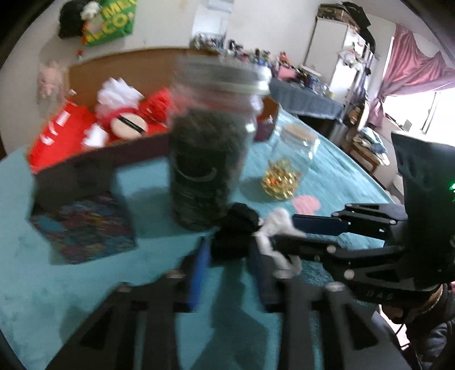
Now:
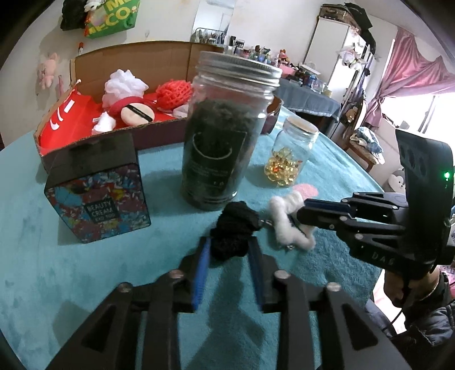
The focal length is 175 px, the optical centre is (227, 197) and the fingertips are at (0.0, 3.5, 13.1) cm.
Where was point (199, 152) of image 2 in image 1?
[181, 172]
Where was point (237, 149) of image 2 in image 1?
[221, 168]
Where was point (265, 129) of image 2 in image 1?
[263, 136]
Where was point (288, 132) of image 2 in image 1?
[285, 141]
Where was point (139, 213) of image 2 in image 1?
[123, 237]
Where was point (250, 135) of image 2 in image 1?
[237, 150]
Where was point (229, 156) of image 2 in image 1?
[213, 177]
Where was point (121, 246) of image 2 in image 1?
[110, 267]
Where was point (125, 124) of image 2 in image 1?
[116, 137]
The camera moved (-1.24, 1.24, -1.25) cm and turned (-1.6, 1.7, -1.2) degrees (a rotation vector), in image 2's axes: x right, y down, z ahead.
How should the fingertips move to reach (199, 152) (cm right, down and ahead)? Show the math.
In image 1: (181, 172)
Lens distortion: small
Without the rotation = (181, 172) rotated by (1.6, -1.7, 1.2) degrees = (176, 166)
Disparity in x = 176 − 199 = -23 px
Pixels from centre = 176 − 227 = -51 px
Depth = (focal length × move right − pixels from centre × move ahead) / disparity = (175 × (-1.24) − (-51) × (-1.25)) / (-23) = (-217 − 63.75) / (-23) = -280.75 / (-23) = 12.2 cm
Right of the camera ≈ -2.1 cm
Down from the camera ≈ -3.3 cm
From the fingertips = (right, down, depth) − fingertips = (-2.1, -3.3, 12.2) − (0.0, 3.5, 13.1) = (-2.1, -6.8, -0.9) cm
Would the fingertips close on that exact spot? no
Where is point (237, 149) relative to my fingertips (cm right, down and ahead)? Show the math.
In image 1: (221, 168)
Lens distortion: small
Without the rotation = (221, 168) rotated by (1.6, -1.7, 1.2) degrees = (216, 163)
Disparity in x = 216 − 237 = -21 px
Pixels from centre = 216 − 227 = -11 px
Depth = (focal length × move right − pixels from centre × move ahead) / disparity = (175 × (-1.24) − (-11) × (-1.25)) / (-21) = (-217 − 13.75) / (-21) = -230.75 / (-21) = 11.0 cm
Right of the camera = (x − centre x) × depth / focal length = (237 − 227) × 11.0 / 175 = 0.6 cm
Down from the camera = (y − centre y) × depth / focal length = (149 − 197) × 11.0 / 175 = -3.0 cm
From the fingertips = (right, down, depth) − fingertips = (0.6, -3.0, 11.0) − (0.0, 3.5, 13.1) = (0.6, -6.5, -2.1) cm
Would the fingertips close on that exact spot? no
